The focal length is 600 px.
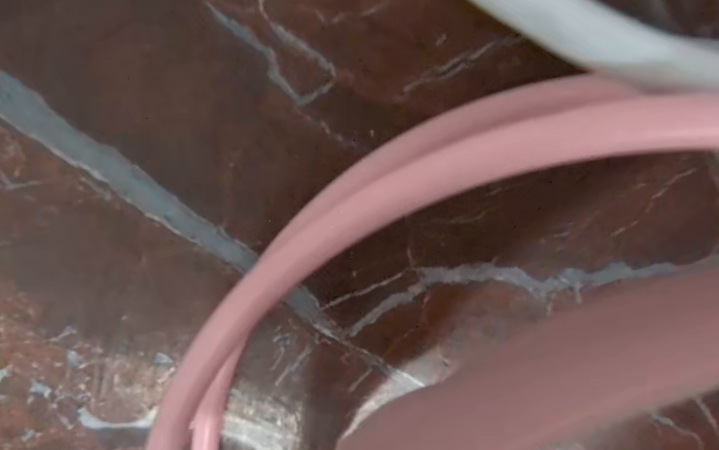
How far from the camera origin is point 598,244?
0.121 meters

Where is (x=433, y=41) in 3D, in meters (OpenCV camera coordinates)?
(0.013, -0.030, 0.113)

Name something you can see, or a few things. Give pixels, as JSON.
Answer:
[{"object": "pink headband", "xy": [571, 372]}]

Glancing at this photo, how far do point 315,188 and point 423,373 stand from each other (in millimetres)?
43

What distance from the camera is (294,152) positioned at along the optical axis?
0.117 metres

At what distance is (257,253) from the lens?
4.74 inches

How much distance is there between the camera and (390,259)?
0.397 ft

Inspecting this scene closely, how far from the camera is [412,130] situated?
11.6cm

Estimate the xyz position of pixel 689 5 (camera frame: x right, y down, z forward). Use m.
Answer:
(0.058, -0.035, 0.112)

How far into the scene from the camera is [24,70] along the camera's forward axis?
11.3 cm

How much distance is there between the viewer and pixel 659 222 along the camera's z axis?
120 millimetres

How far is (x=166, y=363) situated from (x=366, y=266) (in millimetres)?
47

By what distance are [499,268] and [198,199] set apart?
61mm

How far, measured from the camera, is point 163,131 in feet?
0.380

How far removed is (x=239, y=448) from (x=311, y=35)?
8.2 cm
